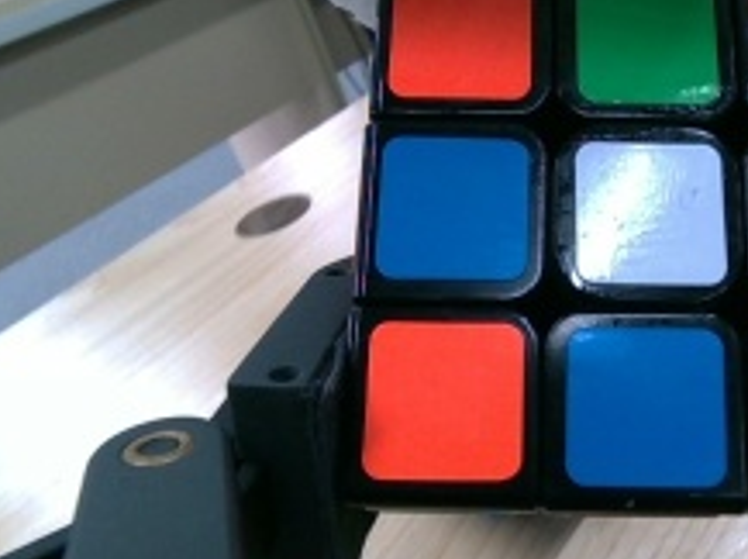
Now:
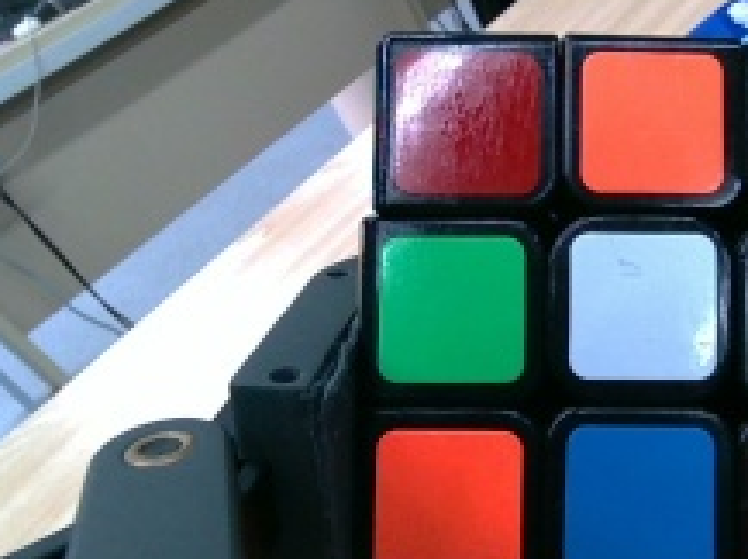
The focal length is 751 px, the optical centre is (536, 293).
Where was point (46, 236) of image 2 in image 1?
out of view
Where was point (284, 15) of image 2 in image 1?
[181, 50]
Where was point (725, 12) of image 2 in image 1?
hidden
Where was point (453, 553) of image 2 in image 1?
moved
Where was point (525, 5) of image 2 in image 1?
hidden
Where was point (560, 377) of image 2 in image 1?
moved
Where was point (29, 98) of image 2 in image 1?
out of view
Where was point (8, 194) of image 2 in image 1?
out of view
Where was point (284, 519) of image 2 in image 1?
on the gripper
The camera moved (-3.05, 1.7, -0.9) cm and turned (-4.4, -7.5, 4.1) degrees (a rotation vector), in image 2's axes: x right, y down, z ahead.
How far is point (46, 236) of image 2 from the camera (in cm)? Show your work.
In image 1: out of view, so can't triangulate
Depth by eye ≈ 134.4 cm
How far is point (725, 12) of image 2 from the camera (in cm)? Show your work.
In image 1: hidden, so can't triangulate
Depth by eye ≈ 35.3 cm
